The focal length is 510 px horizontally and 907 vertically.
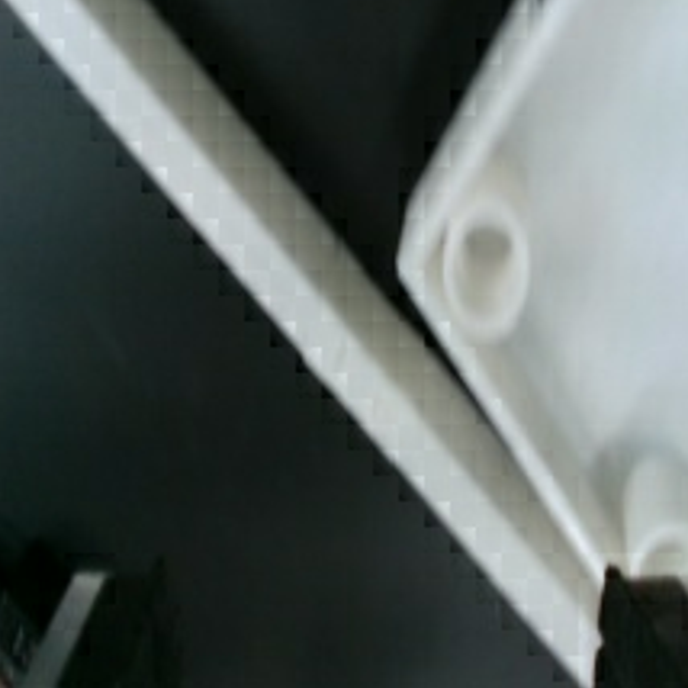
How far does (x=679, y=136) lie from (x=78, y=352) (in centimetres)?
31.9

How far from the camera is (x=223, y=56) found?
22.7 cm

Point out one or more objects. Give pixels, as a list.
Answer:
- border rail [245,229]

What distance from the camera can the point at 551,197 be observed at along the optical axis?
20.4 centimetres

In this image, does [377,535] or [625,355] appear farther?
[377,535]

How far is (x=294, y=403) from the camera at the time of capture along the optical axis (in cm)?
28.3

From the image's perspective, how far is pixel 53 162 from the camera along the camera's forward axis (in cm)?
27.3

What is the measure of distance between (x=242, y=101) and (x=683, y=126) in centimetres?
17.6

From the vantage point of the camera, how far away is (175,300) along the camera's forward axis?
0.282 m

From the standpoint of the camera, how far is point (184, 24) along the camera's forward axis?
226mm

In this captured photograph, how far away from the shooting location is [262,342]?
27.5 cm

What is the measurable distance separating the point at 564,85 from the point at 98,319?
10.19 inches

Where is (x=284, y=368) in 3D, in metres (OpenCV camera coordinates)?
(-0.032, 0.007, 0.277)

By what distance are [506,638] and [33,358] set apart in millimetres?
311

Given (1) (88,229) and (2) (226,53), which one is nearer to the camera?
(2) (226,53)

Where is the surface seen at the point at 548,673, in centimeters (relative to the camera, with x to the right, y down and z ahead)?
(11.9, 10.8, 29.6)

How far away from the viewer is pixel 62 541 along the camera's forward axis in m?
0.396
